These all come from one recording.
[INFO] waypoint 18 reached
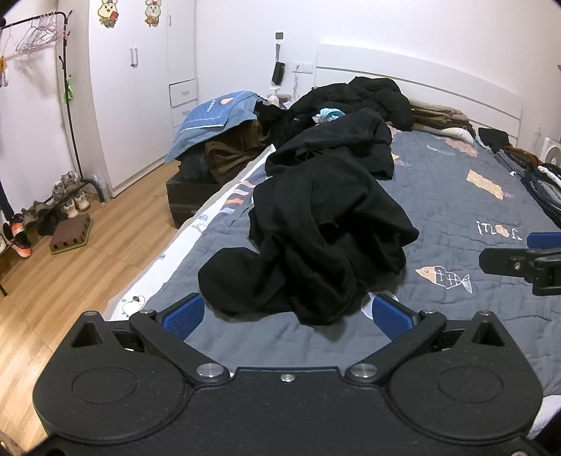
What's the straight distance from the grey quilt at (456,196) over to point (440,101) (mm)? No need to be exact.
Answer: 1269 mm
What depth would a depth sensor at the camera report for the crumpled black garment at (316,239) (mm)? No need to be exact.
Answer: 359 mm
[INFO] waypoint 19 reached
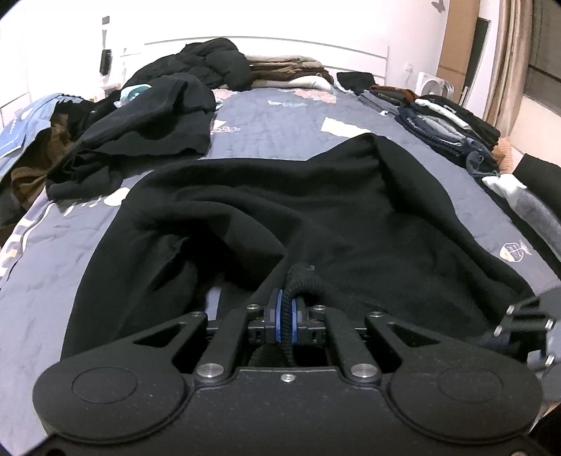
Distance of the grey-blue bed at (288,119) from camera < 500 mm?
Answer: no
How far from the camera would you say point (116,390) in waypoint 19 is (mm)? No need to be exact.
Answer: 45 mm
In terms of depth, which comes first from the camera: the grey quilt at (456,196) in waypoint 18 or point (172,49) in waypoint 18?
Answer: the grey quilt at (456,196) in waypoint 18
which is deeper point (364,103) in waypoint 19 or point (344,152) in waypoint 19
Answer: point (364,103) in waypoint 19
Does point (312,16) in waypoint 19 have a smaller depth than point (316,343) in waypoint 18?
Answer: no
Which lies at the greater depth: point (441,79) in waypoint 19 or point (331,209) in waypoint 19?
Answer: point (441,79) in waypoint 19
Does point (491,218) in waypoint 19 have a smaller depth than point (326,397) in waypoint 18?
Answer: no
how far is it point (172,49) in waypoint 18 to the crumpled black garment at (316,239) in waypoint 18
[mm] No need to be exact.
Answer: 2182 mm
